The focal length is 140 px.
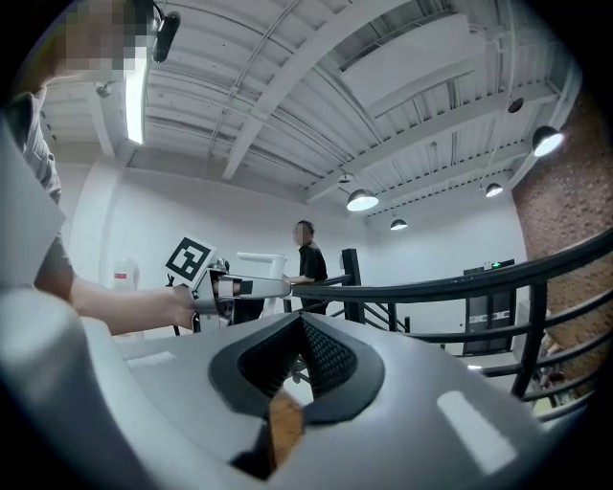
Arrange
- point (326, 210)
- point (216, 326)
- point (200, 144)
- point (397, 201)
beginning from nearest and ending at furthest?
point (216, 326) < point (200, 144) < point (326, 210) < point (397, 201)

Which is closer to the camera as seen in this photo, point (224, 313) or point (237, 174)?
point (224, 313)

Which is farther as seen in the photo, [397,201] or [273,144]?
[397,201]

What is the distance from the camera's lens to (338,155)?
2.377 meters

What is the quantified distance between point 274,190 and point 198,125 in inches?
70.46

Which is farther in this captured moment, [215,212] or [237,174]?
[237,174]

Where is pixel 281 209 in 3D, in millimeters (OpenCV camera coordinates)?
(-460, -664, 2932)

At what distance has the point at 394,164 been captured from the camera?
257.9cm

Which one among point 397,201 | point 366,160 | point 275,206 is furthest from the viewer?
point 397,201

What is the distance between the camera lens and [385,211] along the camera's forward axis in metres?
5.137

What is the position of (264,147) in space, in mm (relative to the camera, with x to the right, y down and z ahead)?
(-621, -1509, 2061)

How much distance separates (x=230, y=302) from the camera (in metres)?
0.200

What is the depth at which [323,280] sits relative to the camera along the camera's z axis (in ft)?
4.571

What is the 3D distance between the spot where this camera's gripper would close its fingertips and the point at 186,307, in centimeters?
16.5

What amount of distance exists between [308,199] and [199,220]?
232.4cm

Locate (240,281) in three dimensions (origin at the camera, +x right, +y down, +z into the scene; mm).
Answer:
(-86, 56, 187)

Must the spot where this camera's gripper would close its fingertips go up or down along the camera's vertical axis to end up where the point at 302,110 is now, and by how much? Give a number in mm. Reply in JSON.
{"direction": "up", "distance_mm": 1739}

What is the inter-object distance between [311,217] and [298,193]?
657 mm

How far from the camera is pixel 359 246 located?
4.818 m

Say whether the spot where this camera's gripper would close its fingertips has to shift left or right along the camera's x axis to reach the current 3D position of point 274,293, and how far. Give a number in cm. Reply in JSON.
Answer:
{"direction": "left", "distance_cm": 3.5}

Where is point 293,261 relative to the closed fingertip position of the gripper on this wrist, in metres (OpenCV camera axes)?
(-0.192, 0.366, 2.792)

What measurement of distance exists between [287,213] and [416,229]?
4436 mm

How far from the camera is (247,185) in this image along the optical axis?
2.504m

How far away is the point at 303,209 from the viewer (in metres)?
3.335

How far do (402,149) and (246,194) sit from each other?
2.756m

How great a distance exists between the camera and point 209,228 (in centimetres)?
198.3

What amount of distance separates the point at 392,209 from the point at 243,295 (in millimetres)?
6038
